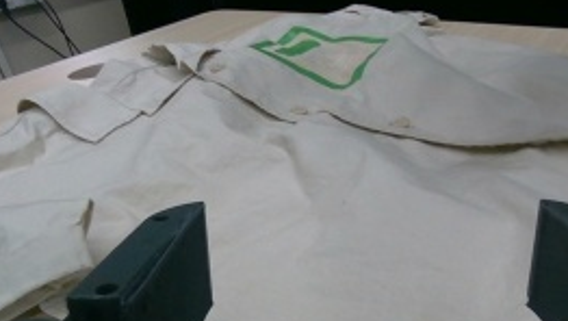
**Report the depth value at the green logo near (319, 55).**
The depth is 44.6 cm.

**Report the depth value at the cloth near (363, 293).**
The depth is 17.6 cm.

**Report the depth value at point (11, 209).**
The depth is 27.1 cm.

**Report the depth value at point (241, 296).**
The depth is 18.6 cm.

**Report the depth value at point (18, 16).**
The depth is 158.0 cm.

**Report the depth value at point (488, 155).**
The depth is 25.0 cm.

